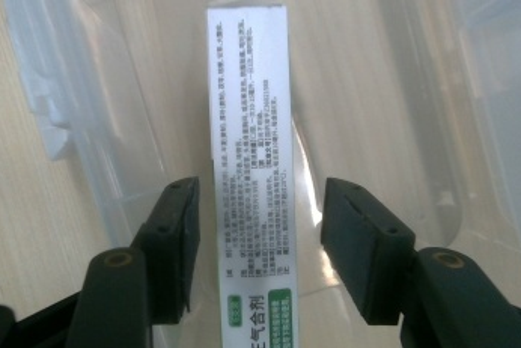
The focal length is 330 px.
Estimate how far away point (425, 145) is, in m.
0.211
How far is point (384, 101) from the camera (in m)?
0.208
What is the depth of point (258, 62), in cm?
10.9
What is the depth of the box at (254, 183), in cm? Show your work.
Real size ≈ 2.7 cm
Edge pixels: (215, 185), (293, 182)
Apparent size = √((293 − 215)² + (185 − 182)²) = 78 px
Depth = focal length × real size ÷ apparent size = 330 × 2.7 ÷ 78 = 11.4 cm
